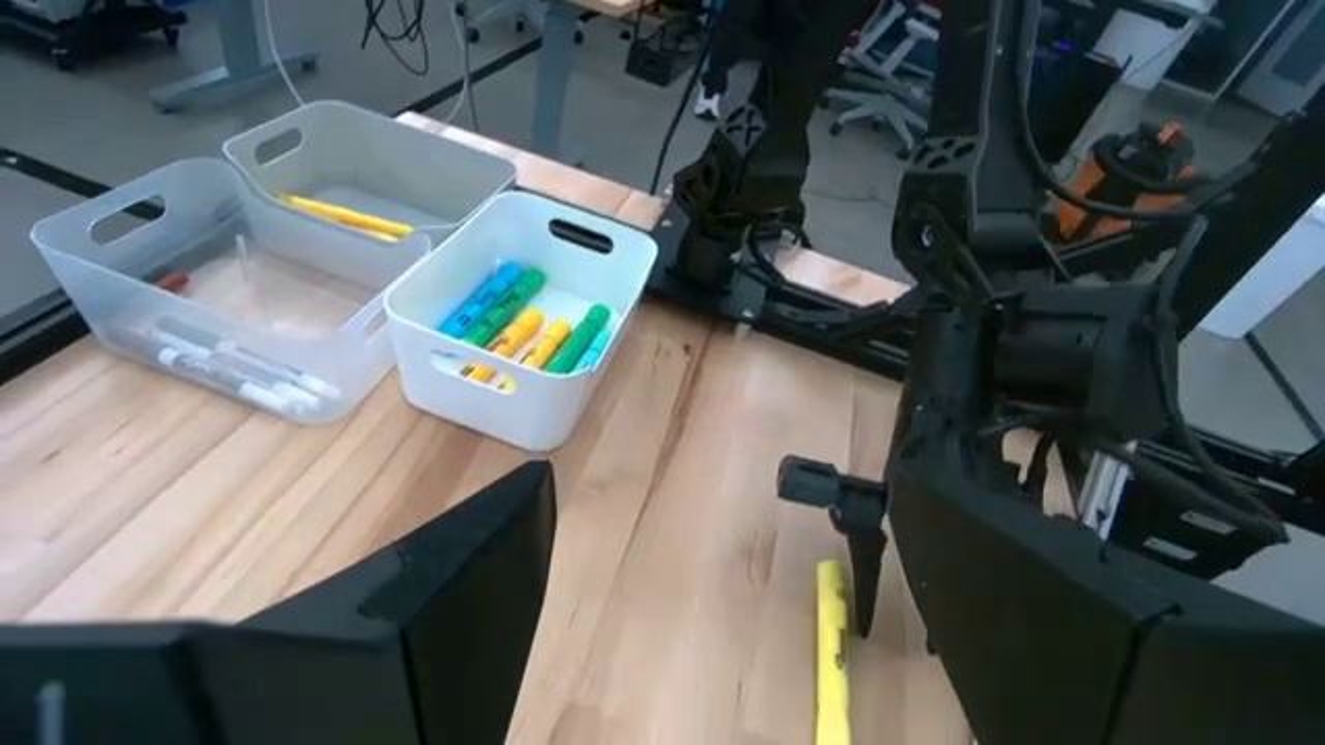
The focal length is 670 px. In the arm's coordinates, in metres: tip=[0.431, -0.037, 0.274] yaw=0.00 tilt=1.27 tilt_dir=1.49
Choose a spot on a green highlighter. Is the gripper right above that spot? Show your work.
Green highlighter: pixel (595, 319)
Where the gripper would land: below the picture
Error right in the picture: about -0.013 m
Error up in the picture: about 0.386 m
Picture right, in the arm's axes = (cos(yaw), sin(yaw)) = (cos(0.00), sin(0.00)) = (1.000, 0.000)
Picture up, in the arm's axes = (-sin(yaw), cos(yaw)) = (0.000, 1.000)
Move = error right * picture right + error up * picture up = -0.013 * (1.000, 0.000) + 0.386 * (0.000, 1.000) = (-0.013, 0.386) m
Goal = tip + move = (0.431, -0.037) + (-0.013, 0.386) = (0.418, 0.349) m
Length of the move = sqrt((-0.013)^2 + 0.386^2) = 0.386 m
Lined up (within 0.02 m)? 0.386 >= 0.02, so no
